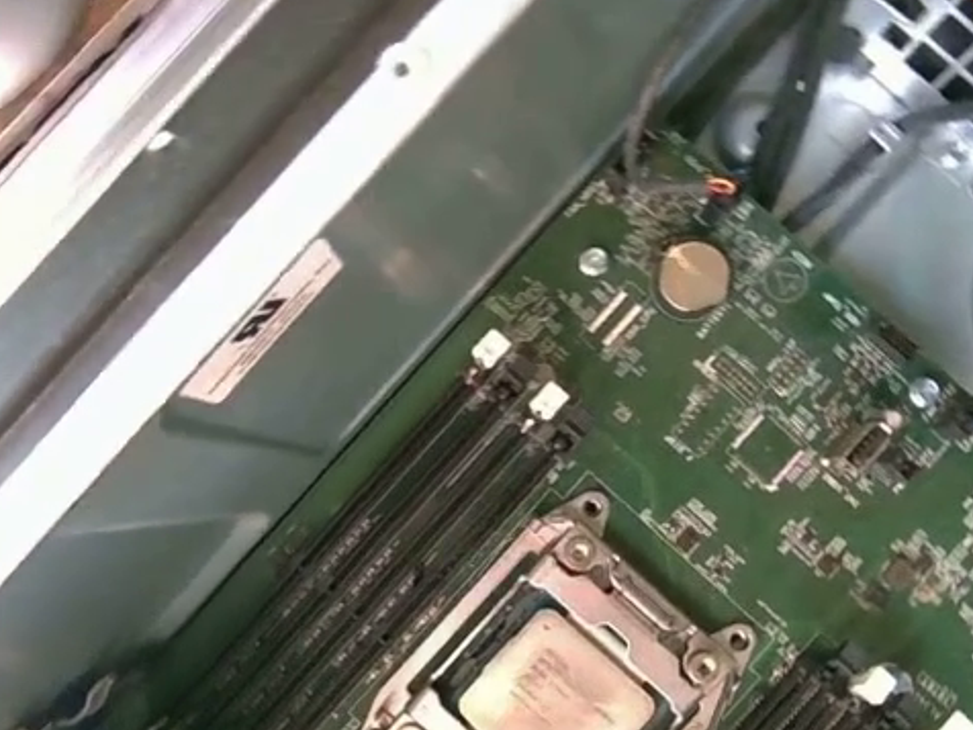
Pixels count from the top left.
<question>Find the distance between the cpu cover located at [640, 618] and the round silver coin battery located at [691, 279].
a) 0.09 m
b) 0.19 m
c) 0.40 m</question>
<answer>a)</answer>
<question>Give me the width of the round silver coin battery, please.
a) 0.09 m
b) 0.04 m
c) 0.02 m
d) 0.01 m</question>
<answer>c)</answer>
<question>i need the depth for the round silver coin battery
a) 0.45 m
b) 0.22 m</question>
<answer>b)</answer>
